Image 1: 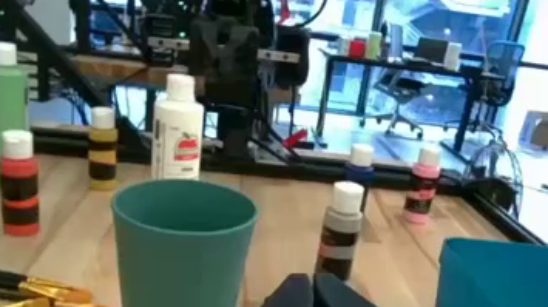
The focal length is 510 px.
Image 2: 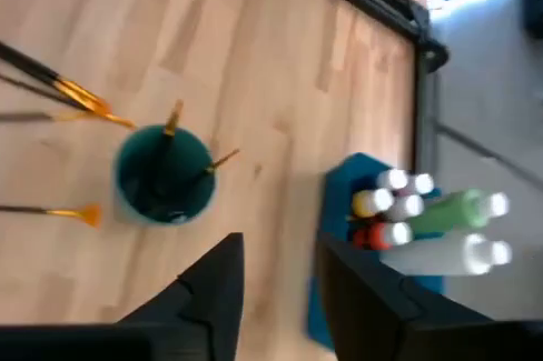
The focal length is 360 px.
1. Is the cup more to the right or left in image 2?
left
